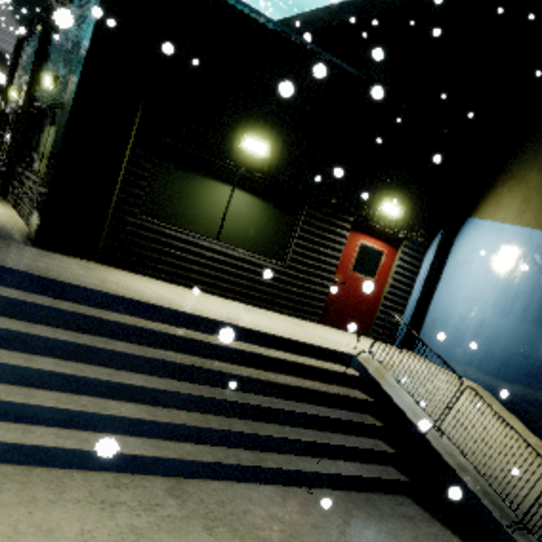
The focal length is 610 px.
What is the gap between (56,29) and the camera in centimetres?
1720

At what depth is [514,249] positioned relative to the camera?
41.9 feet

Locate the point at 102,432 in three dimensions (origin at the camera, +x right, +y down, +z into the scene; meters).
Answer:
(-1.88, 1.88, 7.17)

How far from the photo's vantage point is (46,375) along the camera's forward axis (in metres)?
7.34

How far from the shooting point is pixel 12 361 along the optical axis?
7.25 m

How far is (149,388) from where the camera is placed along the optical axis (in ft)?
25.7

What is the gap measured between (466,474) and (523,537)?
1.26m

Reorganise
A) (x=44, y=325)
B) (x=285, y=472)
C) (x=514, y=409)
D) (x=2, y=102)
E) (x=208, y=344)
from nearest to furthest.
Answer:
(x=285, y=472), (x=44, y=325), (x=208, y=344), (x=514, y=409), (x=2, y=102)

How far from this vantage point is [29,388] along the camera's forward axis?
7.28 meters

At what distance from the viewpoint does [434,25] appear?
17.3m

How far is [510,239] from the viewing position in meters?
13.0

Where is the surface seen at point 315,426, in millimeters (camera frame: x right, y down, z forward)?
(688, 2363, 8982)

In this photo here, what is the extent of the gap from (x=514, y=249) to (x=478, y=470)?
6310mm

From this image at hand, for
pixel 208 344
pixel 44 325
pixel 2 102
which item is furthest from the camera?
pixel 2 102

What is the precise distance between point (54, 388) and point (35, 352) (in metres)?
0.59

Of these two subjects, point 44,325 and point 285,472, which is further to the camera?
point 44,325

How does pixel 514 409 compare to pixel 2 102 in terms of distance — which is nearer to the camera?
pixel 514 409

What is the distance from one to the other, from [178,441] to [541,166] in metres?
9.71

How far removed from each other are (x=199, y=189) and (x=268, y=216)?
1.48 meters

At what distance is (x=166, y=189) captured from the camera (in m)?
12.0

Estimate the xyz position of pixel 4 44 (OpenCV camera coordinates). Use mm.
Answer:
(-16119, -13655, 44552)

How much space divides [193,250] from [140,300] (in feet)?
10.4

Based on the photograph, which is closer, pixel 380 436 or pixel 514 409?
pixel 380 436
